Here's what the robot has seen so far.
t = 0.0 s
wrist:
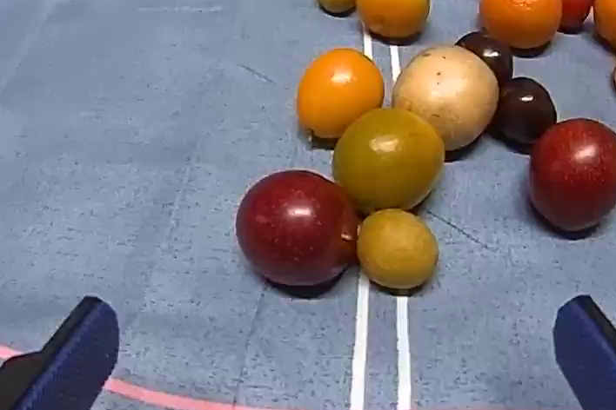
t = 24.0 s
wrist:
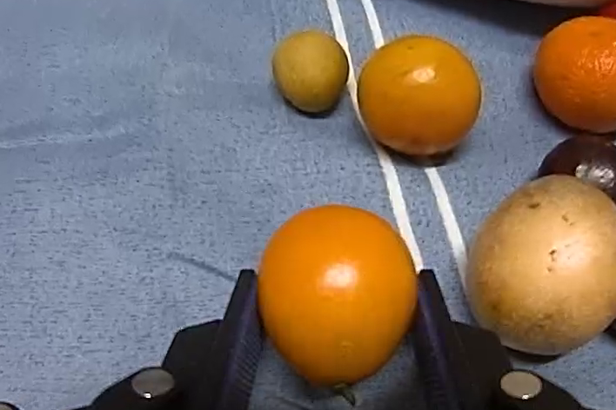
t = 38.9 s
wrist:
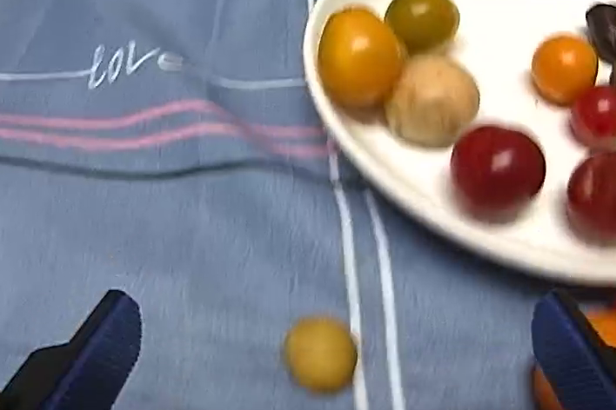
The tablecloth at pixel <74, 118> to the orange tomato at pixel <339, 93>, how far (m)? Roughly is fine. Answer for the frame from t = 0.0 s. 0.13
